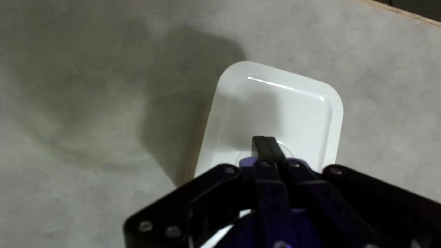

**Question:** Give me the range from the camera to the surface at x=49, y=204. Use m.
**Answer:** It's roughly 0.309 m from the lens.

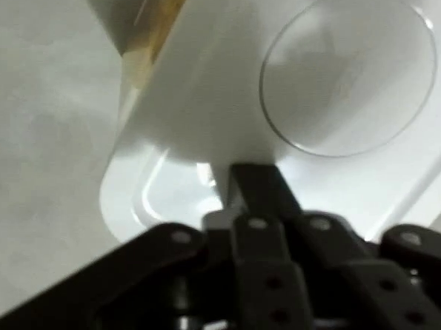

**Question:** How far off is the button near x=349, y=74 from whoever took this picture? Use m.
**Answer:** It's about 0.162 m away.

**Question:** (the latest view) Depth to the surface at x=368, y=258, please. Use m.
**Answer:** I'd say 0.115 m.

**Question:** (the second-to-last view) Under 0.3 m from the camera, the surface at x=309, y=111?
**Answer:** Yes

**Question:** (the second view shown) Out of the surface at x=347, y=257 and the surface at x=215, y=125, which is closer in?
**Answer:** The surface at x=347, y=257 is in front.

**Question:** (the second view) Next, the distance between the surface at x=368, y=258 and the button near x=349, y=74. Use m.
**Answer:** About 0.066 m apart.

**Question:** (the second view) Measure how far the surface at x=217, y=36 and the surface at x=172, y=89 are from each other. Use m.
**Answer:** ~0.020 m

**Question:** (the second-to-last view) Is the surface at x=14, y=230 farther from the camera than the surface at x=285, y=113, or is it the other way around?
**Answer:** I think the surface at x=14, y=230.

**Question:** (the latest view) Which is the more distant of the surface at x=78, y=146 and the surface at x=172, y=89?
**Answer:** That's the surface at x=78, y=146.

